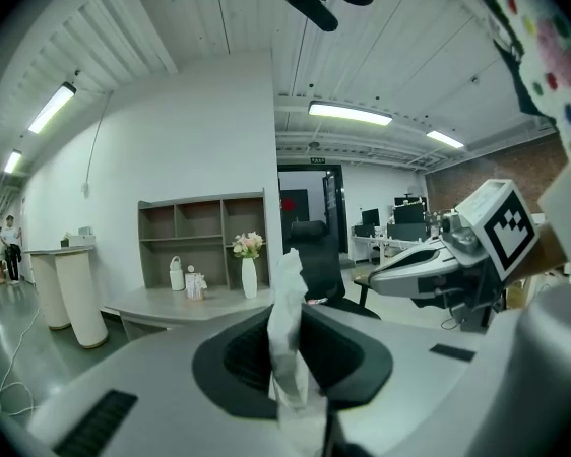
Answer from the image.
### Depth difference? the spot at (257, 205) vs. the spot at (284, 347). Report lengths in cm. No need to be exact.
89 centimeters, approximately.

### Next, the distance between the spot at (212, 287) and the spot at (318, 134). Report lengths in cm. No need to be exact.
It comes to 288 centimeters.

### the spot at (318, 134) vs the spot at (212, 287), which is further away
The spot at (318, 134) is farther.

